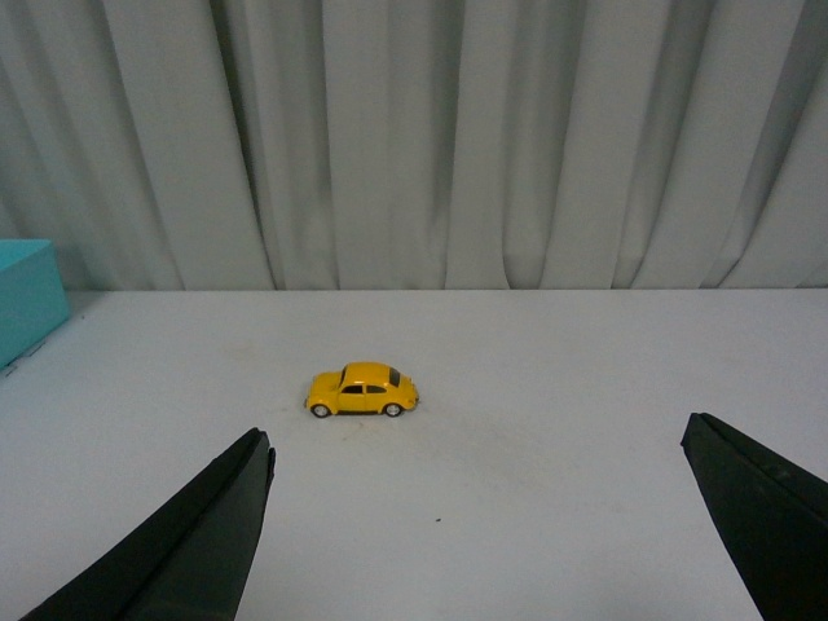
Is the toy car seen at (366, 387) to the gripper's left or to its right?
That's left.

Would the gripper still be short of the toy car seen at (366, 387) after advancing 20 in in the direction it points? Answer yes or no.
no

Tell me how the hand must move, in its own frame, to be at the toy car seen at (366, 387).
It's 2.0 in left, 8.3 in down and 11.2 in forward in the gripper's frame.

